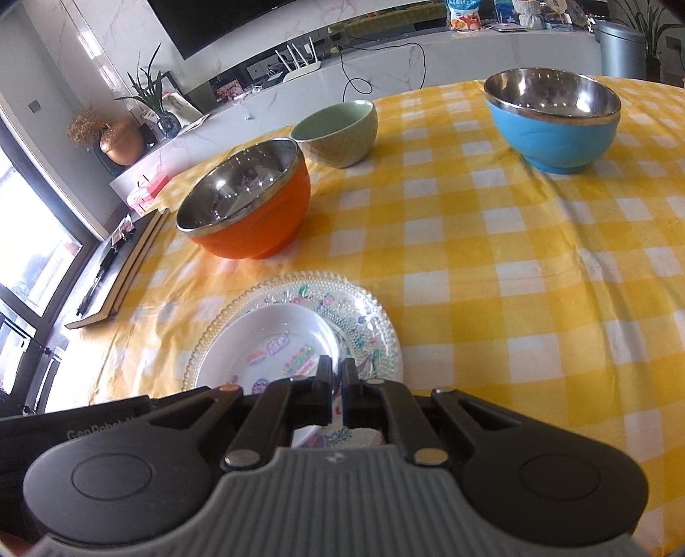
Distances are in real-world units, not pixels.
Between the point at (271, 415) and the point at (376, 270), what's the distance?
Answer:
About 6.6 inches apart.
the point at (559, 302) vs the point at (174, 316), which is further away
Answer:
The point at (174, 316) is the farther one.
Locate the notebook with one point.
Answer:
(123, 266)
